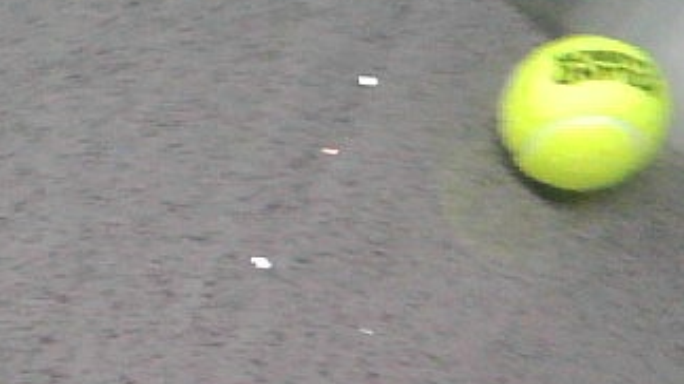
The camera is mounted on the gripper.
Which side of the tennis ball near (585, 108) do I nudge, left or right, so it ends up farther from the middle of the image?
left

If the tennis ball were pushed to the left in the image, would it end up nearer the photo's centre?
yes

